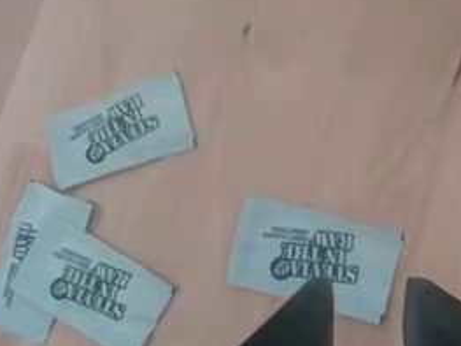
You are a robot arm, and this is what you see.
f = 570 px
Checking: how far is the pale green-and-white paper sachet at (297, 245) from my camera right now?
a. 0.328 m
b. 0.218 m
b
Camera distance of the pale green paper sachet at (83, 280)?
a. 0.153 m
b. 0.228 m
b
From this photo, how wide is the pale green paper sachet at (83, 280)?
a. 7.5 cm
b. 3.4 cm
b
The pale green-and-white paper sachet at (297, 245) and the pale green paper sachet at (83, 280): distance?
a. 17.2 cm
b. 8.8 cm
b
